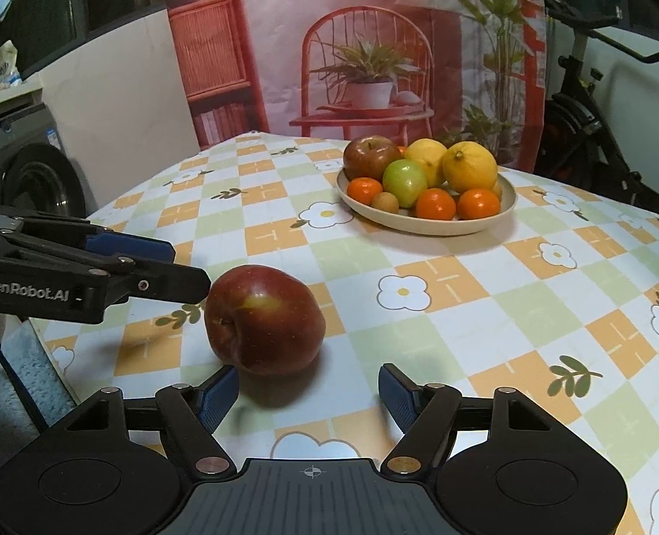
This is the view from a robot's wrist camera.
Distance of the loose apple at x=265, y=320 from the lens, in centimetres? 15.1
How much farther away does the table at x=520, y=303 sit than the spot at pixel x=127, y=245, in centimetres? 4.3
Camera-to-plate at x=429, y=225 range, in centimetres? 25.7
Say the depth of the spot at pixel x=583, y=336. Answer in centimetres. 17.6
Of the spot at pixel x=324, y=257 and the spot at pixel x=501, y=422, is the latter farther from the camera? no
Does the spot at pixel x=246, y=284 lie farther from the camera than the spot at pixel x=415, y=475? yes
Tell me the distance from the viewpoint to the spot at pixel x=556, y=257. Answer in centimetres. 24.8
